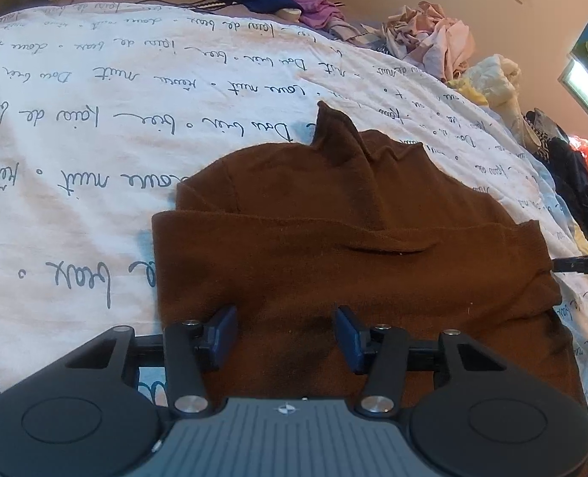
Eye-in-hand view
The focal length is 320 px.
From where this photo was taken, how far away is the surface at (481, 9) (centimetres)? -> 128.6 cm
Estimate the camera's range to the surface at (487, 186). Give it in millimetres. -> 379 mm
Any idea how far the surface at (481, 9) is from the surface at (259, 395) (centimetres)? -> 219.8 cm
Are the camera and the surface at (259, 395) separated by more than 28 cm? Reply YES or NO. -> NO
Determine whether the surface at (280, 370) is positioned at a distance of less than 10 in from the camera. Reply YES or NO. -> YES
